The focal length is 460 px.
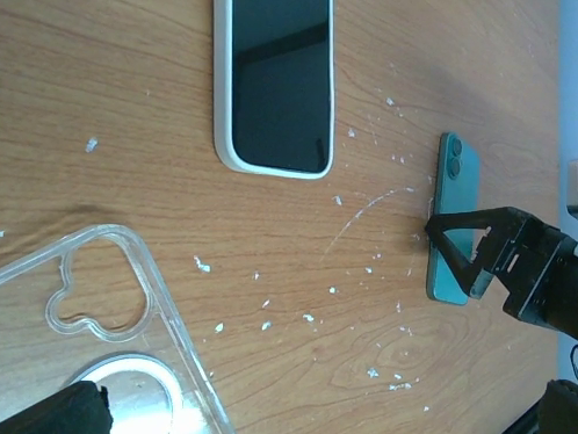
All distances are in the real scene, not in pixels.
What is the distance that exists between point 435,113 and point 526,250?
0.14 m

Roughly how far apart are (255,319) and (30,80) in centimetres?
14.1

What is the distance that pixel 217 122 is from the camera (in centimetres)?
21.2

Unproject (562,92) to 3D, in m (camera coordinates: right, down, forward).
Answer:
(0.439, -0.201, 0.711)

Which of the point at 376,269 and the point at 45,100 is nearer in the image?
the point at 45,100

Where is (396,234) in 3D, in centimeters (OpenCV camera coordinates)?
(7.9, 1.3, 33.1)

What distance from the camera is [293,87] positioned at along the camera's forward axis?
23.9cm

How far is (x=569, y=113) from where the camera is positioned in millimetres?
702

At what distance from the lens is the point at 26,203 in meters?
0.16

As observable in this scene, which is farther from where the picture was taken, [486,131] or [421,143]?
[486,131]

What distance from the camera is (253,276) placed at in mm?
232

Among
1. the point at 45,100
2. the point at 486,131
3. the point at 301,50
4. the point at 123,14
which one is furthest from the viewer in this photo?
the point at 486,131

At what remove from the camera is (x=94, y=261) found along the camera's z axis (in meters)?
0.17

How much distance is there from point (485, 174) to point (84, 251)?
16.00 inches

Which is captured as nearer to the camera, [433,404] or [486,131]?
[433,404]

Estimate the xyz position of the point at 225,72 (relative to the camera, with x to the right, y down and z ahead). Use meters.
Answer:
(-0.028, -0.065, 0.209)

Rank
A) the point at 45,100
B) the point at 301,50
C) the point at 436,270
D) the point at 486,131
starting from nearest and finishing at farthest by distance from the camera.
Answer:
the point at 45,100 < the point at 301,50 < the point at 436,270 < the point at 486,131

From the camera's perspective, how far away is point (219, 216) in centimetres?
21.8

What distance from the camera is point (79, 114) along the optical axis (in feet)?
0.57

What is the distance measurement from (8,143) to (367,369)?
242mm

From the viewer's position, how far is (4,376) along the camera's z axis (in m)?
0.15

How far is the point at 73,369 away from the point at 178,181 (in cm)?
8.5

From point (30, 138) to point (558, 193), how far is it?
0.72 m
